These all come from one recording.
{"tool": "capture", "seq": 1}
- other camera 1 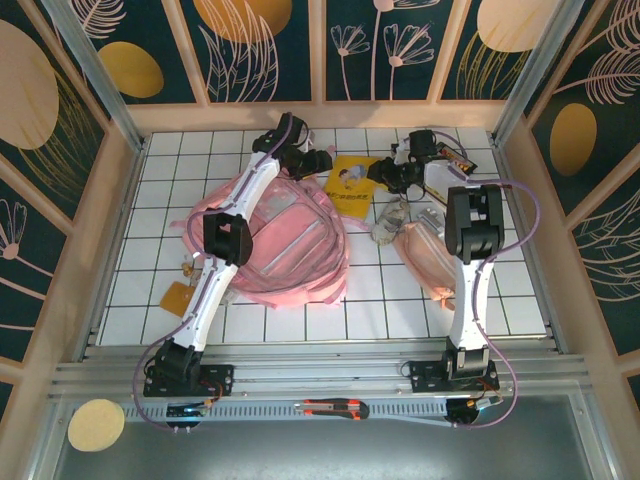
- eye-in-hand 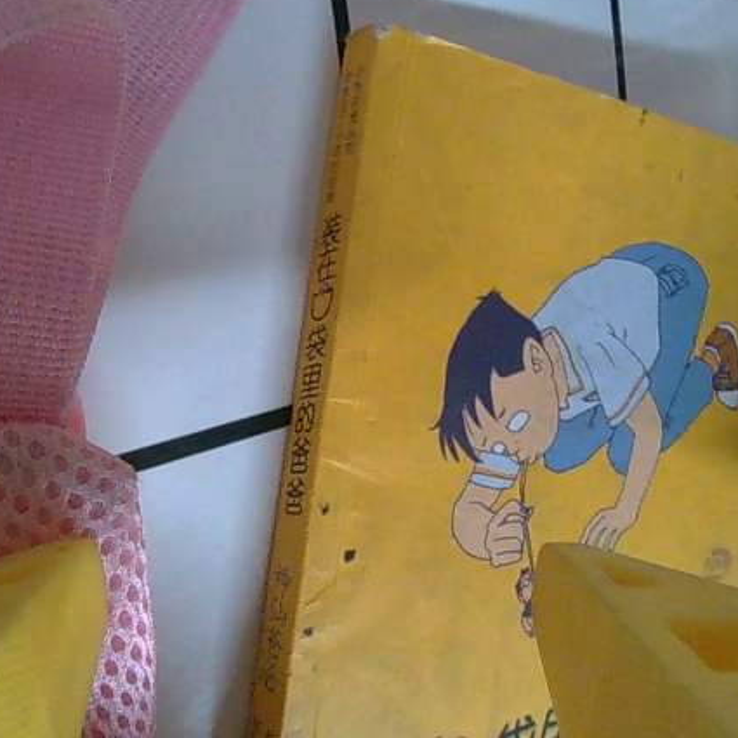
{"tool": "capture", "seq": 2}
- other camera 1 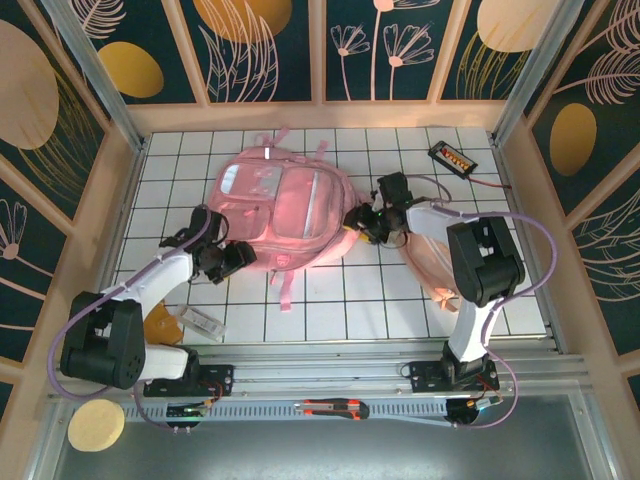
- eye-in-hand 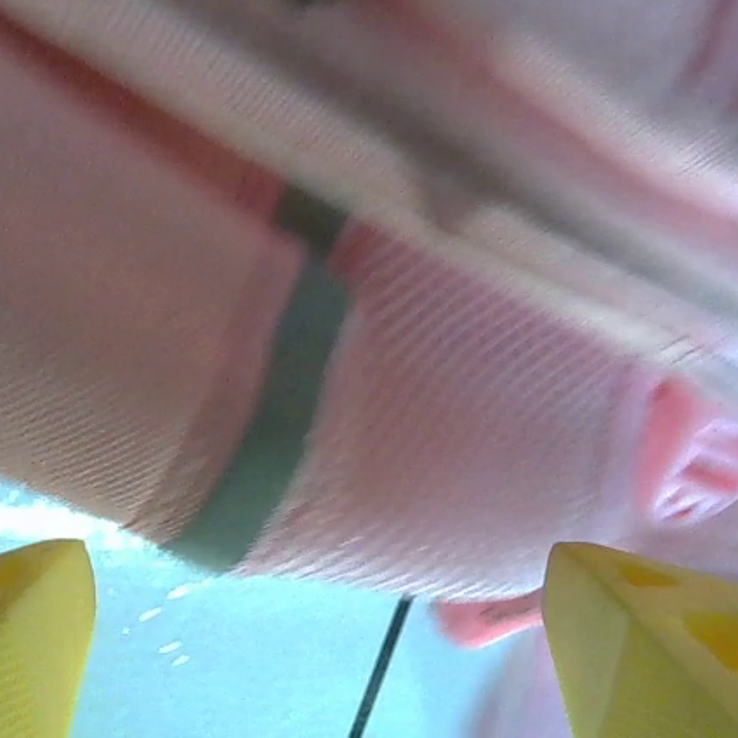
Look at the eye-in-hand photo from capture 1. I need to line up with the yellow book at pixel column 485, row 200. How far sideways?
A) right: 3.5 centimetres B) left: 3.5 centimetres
A)
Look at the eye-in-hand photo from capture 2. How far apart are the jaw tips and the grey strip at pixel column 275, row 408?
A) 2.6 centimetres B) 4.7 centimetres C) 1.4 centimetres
A)
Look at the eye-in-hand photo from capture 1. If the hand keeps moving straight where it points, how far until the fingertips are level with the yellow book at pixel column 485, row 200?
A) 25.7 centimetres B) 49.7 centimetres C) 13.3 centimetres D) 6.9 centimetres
D)
